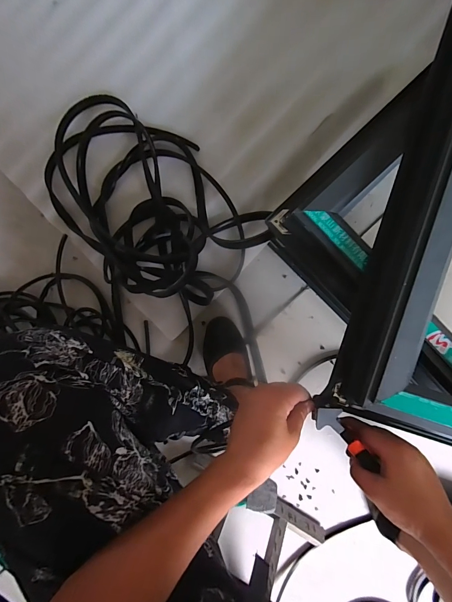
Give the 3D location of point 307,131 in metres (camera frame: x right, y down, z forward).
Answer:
(0.172, -0.358, 0.655)

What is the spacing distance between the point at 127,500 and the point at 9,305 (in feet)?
1.868

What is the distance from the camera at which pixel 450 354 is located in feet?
1.319

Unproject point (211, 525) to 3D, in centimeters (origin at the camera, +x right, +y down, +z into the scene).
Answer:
(-1.4, 22.1, 30.5)

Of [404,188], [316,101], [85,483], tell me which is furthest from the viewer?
[316,101]

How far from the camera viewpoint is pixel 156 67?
671 millimetres

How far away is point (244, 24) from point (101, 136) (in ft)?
1.248

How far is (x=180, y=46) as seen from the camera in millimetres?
665

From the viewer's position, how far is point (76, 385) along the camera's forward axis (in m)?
0.299

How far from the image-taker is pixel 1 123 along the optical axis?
66.6cm

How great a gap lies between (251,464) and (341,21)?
0.835 m

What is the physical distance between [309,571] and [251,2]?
59.78 inches

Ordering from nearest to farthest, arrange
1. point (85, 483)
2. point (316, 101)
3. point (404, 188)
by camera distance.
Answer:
point (85, 483), point (404, 188), point (316, 101)

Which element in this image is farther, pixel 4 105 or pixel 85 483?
pixel 4 105

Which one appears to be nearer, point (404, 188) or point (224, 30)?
point (404, 188)

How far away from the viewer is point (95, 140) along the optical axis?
26.25 inches

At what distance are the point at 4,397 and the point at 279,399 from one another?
0.854 ft

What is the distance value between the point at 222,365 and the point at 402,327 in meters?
0.372

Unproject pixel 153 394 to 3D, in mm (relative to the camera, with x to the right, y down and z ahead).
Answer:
(-88, 114, 377)

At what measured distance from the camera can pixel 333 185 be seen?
1.325ft

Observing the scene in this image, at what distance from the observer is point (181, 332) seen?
0.674 m

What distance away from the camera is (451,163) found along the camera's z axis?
33.5 cm

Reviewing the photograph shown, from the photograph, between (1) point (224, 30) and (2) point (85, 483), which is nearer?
(2) point (85, 483)
